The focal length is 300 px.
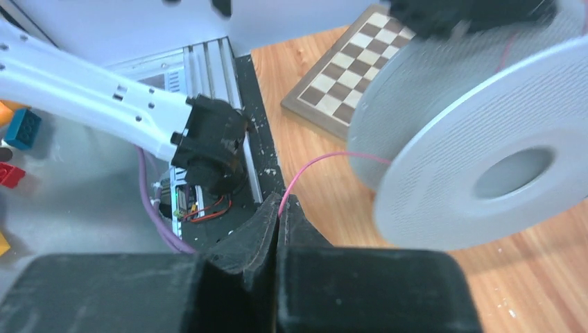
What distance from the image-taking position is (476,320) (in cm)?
3.0

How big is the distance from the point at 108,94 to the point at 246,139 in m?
0.23

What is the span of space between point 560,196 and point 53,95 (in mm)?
426

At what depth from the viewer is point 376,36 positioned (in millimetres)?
515

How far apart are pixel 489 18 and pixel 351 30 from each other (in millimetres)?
394

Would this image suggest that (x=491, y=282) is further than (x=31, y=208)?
No

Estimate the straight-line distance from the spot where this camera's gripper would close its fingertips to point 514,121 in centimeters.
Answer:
13.0

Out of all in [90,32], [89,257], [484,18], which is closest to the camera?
[89,257]

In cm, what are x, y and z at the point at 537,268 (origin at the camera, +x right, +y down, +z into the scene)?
(29.3, 12.3, 35.1)

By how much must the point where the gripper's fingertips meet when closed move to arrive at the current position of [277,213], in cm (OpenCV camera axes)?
(0.1, 0.0, -3.6)

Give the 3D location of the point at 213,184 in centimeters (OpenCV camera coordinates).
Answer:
(-9.1, 2.3, 34.8)

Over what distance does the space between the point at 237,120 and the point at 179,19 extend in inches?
12.85

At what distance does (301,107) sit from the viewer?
1.517 feet

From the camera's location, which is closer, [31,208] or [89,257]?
[89,257]

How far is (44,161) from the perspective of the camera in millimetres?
487

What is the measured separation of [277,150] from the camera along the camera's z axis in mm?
461

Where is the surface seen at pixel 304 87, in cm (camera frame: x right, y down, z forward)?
(2.1, -12.4, 47.9)

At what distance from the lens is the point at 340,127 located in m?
0.44

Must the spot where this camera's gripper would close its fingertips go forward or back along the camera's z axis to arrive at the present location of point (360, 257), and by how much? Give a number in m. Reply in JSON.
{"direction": "back", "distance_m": 0.116}

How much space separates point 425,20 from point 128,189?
44.8 centimetres

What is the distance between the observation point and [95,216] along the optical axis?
1.423ft

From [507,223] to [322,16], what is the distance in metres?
0.48

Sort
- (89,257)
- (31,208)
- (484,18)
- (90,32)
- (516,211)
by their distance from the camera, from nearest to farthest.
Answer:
(89,257) → (484,18) → (516,211) → (31,208) → (90,32)

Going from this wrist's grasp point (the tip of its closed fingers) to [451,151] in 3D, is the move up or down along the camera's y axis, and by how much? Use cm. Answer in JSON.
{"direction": "up", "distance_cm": 2.5}

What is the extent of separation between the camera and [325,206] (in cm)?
41.2

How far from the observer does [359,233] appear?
39.0cm

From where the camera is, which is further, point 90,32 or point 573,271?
point 90,32
